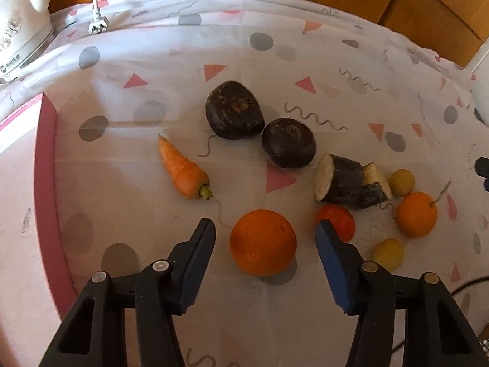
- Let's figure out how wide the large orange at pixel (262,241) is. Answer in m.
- 0.038 meters
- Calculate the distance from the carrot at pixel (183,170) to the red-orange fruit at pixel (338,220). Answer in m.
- 0.107 meters
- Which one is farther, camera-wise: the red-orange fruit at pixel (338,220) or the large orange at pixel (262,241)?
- the red-orange fruit
